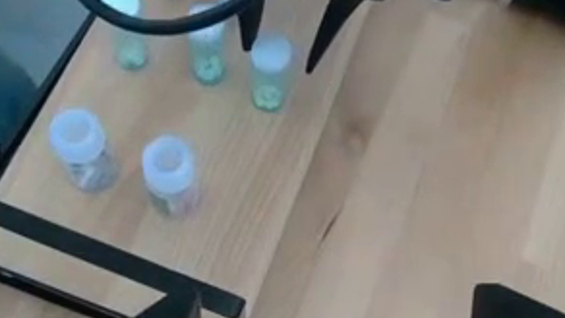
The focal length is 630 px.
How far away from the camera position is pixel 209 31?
429 millimetres

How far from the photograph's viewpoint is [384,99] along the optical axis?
1.764 feet

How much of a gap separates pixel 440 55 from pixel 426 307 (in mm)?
229

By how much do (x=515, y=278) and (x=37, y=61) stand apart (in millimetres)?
1378

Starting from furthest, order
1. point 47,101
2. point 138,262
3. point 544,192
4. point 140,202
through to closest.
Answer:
point 544,192, point 47,101, point 140,202, point 138,262

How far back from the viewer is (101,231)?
42.9cm

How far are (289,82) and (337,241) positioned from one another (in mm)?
127

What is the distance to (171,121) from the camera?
18.46 inches

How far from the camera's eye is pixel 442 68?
554mm

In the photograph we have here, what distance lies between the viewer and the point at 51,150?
45.3cm

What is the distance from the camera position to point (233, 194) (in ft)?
1.458

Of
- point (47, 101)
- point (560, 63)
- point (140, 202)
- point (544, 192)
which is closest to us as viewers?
point (140, 202)

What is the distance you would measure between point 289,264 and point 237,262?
6.0 centimetres

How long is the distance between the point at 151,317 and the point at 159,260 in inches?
13.43

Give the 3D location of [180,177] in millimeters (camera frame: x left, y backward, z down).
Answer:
(64, -390, 12)

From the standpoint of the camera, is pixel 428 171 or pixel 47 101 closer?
pixel 47 101

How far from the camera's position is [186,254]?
423 mm

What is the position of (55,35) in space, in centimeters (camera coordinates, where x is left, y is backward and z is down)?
(57.2, -158.9, -30.6)

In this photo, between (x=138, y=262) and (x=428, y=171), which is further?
(x=428, y=171)

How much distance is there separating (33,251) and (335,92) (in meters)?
0.249

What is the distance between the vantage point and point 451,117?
1.750 ft

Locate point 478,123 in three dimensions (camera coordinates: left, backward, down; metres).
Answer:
(-0.168, -0.532, -0.030)

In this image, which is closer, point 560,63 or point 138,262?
point 138,262
